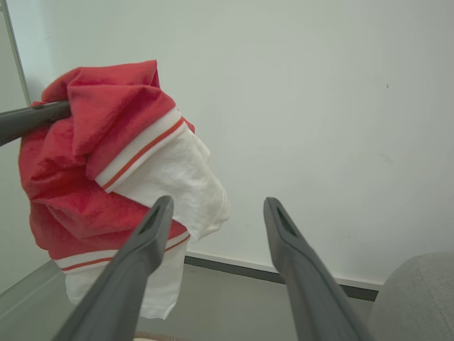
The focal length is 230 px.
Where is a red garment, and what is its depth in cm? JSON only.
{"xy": [86, 219], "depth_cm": 17.4}
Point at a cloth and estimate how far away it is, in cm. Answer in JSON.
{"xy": [119, 155], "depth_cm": 16.8}
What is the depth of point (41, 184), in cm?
16.0
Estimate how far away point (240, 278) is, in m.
0.823
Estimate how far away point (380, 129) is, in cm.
51.9
